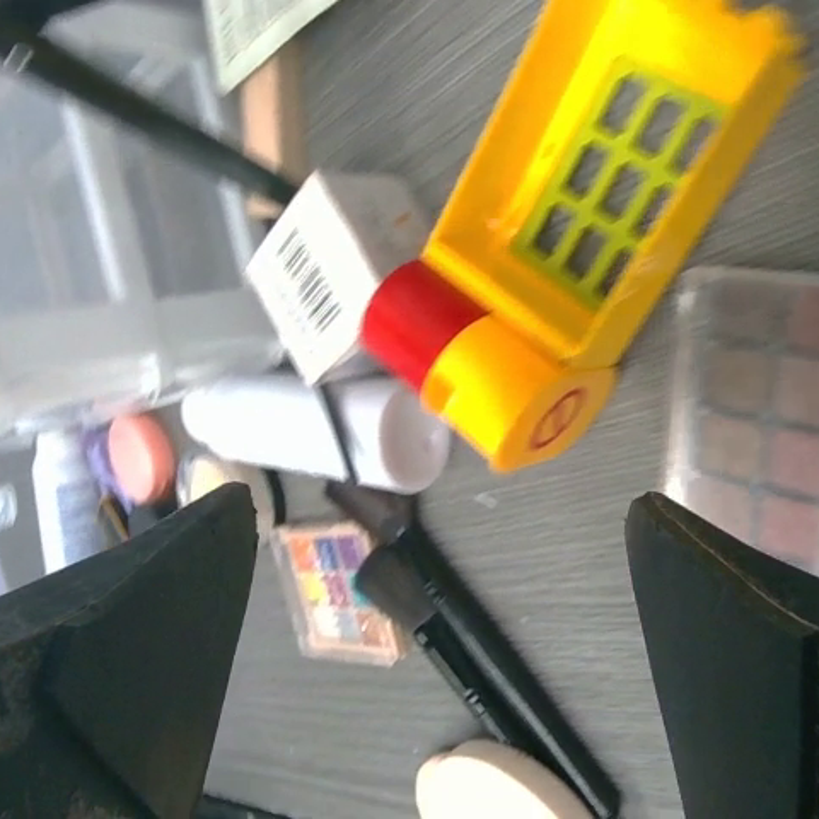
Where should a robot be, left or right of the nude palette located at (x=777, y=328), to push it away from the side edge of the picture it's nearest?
right
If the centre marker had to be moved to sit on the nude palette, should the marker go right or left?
right
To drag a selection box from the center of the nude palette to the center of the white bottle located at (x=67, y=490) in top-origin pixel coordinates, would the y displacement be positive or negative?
positive
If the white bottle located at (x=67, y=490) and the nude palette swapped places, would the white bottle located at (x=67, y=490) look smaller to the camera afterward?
no
